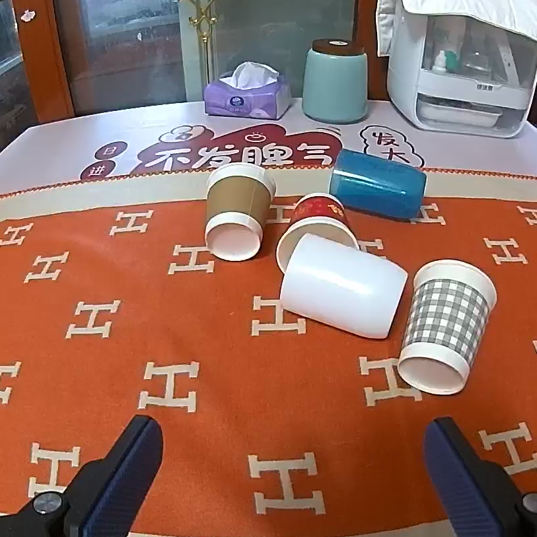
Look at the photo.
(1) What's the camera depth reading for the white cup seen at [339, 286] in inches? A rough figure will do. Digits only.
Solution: 13
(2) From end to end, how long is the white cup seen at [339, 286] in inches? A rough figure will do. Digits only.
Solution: 4
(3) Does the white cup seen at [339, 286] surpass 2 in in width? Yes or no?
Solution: yes
